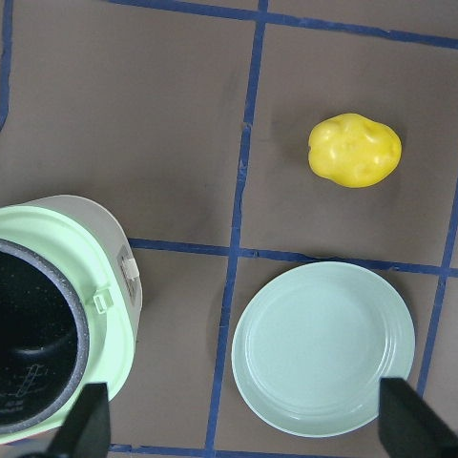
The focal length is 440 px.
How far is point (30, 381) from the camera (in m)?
0.333
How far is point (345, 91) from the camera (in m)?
0.454
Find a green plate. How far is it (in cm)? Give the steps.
Position in the image: (325, 329)
Endpoints: (265, 420), (377, 275)
Span in the image = √((377 - 265)² + (420 - 275)²) = 183 px
Physical span ≈ 20.1 cm
Distance = focal length · physical span / span in the image = 440 · 20.1 / 183 = 48.3 cm
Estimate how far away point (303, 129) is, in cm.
45.8
